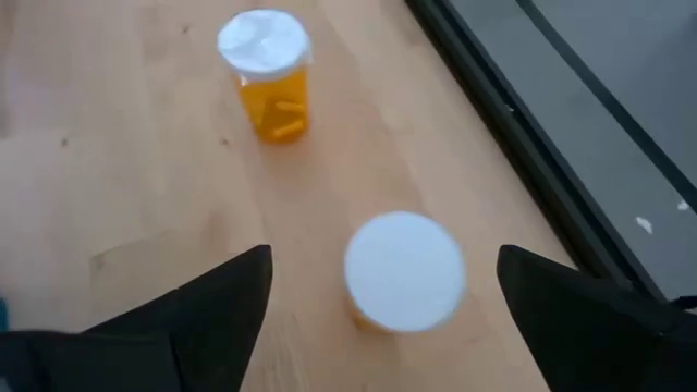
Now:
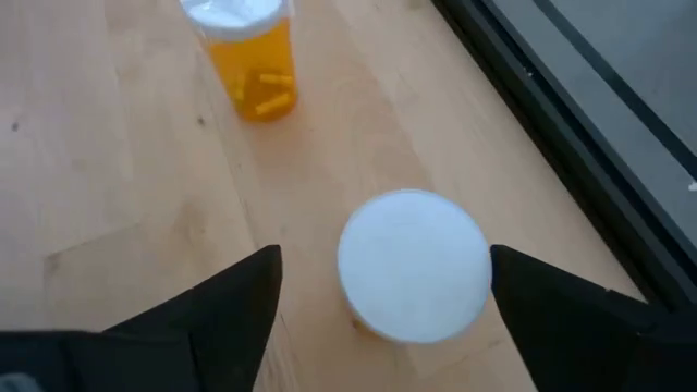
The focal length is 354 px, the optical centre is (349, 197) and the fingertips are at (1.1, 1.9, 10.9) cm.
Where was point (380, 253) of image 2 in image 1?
[379, 262]
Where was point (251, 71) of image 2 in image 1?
[272, 103]
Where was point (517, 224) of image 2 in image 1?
[493, 236]
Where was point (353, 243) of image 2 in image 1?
[359, 254]
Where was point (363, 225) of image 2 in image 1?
[366, 240]
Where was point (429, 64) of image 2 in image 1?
[425, 98]
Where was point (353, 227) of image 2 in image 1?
[358, 241]
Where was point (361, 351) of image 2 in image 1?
[359, 343]
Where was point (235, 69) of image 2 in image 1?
[259, 101]
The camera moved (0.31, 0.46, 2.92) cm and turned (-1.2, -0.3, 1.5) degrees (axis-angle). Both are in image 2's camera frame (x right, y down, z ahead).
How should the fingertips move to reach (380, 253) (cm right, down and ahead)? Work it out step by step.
Same point in image 1: (379, 262)
Lens distortion: small
Corrected for the turn = (379, 262) rotated by (1.2, 0.3, -1.5) degrees = (382, 254)
Shift in x = 382 − 380 = 2 px, too small to triangulate
Depth ≈ 10.1 cm
Right of the camera = (x − centre x) × depth ÷ focal length = (380 − 349) × 10.1 ÷ 354 = 0.9 cm
Down from the camera = (y − centre y) × depth ÷ focal length = (253 − 197) × 10.1 ÷ 354 = 1.6 cm
From the fingertips = (right, down, depth) − fingertips = (0.9, 1.6, 10.1) − (1.1, 1.9, 10.9) = (-0.2, -0.3, -0.8) cm
Is that point where the fingertips would close? yes
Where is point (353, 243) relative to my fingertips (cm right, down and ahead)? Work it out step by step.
Same point in image 1: (359, 254)
Lens distortion: small
Corrected for the turn = (359, 254) rotated by (1.2, 0.3, -1.5) degrees = (362, 246)
Shift in x = 362 − 353 = 9 px, too small to triangulate
Depth ≈ 10.2 cm
Right of the camera = (x − centre x) × depth ÷ focal length = (353 − 349) × 10.2 ÷ 354 = 0.1 cm
Down from the camera = (y − centre y) × depth ÷ focal length = (243 − 197) × 10.2 ÷ 354 = 1.3 cm
From the fingertips = (right, down, depth) − fingertips = (0.1, 1.3, 10.2) − (1.1, 1.9, 10.9) = (-1.0, -0.6, -0.7) cm
Is that point where the fingertips would close? yes
